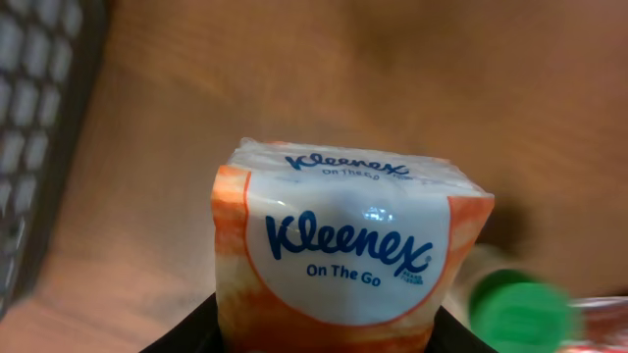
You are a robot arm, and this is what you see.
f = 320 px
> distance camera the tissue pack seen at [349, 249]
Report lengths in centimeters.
5.5cm
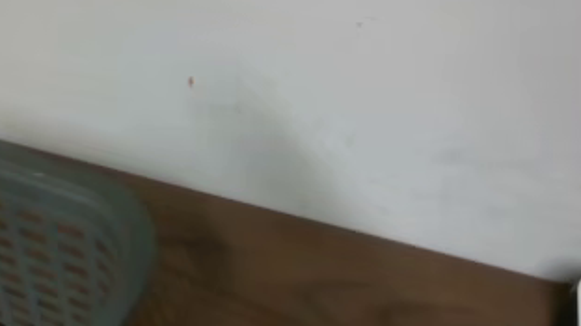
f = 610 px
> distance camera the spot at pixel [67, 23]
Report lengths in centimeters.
62.6cm
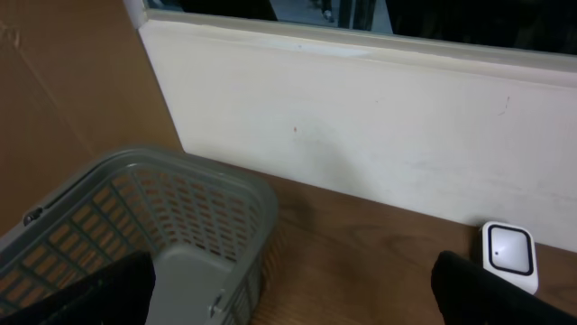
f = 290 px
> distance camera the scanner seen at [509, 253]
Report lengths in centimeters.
53.6cm
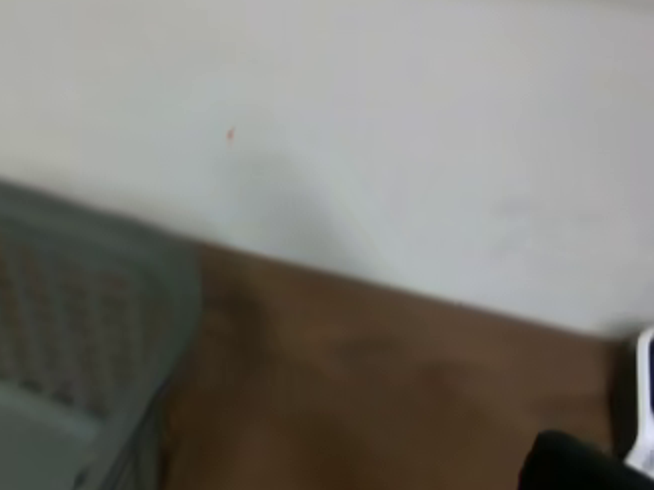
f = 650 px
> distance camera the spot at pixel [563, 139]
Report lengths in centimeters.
59.4cm
